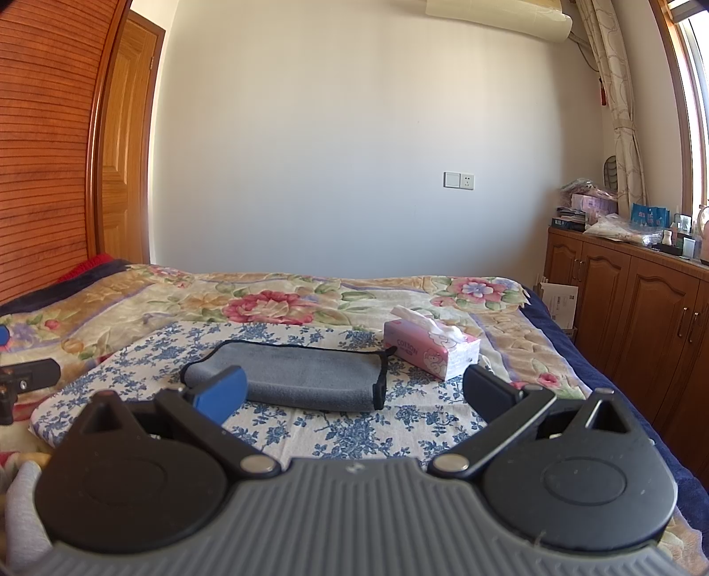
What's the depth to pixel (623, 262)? 997 mm.
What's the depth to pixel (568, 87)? 1424 mm.
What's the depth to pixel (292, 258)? 1878 mm.
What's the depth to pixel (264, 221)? 1831 mm.
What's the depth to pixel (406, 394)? 459 mm.
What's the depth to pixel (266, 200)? 1797 mm.
